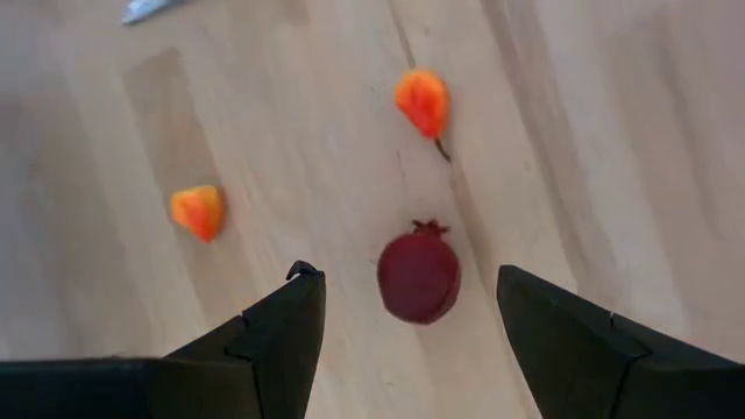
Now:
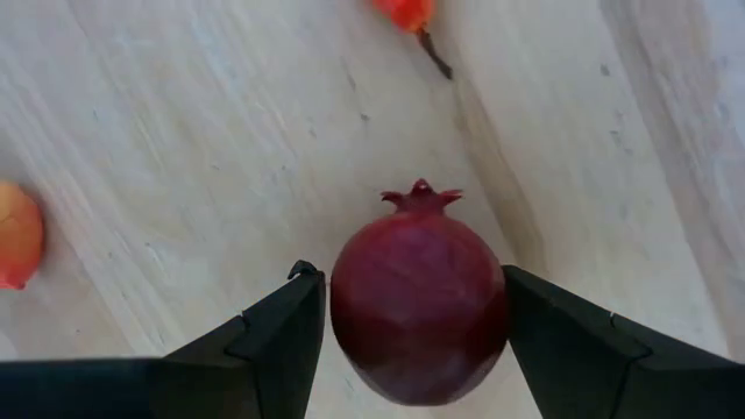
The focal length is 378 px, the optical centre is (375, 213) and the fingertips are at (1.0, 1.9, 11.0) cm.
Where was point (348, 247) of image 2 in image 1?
[390, 246]
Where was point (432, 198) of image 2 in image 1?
[436, 229]
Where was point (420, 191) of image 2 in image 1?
[432, 225]
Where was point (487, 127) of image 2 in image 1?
[466, 188]
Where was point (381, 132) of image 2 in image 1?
[411, 183]
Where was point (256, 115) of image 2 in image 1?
[348, 169]
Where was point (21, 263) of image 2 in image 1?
[211, 229]
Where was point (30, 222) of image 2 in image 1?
[218, 208]
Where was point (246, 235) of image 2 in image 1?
[331, 229]
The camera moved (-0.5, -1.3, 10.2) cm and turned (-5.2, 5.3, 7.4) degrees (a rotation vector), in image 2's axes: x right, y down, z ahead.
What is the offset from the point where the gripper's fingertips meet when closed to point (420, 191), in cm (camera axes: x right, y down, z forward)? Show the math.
Same point in image 1: (432, 225)
Lens distortion: small, but the shift is too small to rely on once the turn is undone
Depth ≈ 10.4 cm
Right of the camera = (x − centre x) × depth / focal length = (420 − 375) × 10.4 / 378 = 1.2 cm
Down from the camera = (y − centre y) × depth / focal length = (191 − 213) × 10.4 / 378 = -0.6 cm
From the fingertips = (right, down, depth) − fingertips = (1.2, -0.6, 10.4) − (1.0, 1.9, 11.0) = (0.2, -2.5, -0.6) cm
Between the fingers? no
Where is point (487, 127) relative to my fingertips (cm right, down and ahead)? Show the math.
Same point in image 1: (466, 188)
Lens distortion: small
Without the rotation = (466, 188) rotated by (5.2, -5.3, -7.4) degrees = (424, 145)
Disparity in x = 424 − 487 = -63 px
Pixels from centre = 424 − 375 = 49 px
Depth = (focal length × move right − pixels from centre × move ahead) / disparity = (378 × (-0.5) − 49 × 10.2) / (-63) = (-189 − 499.8) / (-63) = -688.8 / (-63) = 10.9 cm
Right of the camera = (x − centre x) × depth / focal length = (487 − 375) × 10.9 / 378 = 3.2 cm
Down from the camera = (y − centre y) × depth / focal length = (127 − 213) × 10.9 / 378 = -2.5 cm
From the fingertips = (right, down, depth) − fingertips = (3.2, -2.5, 10.9) − (1.0, 1.9, 11.0) = (2.2, -4.4, -0.1) cm
Between the fingers? no
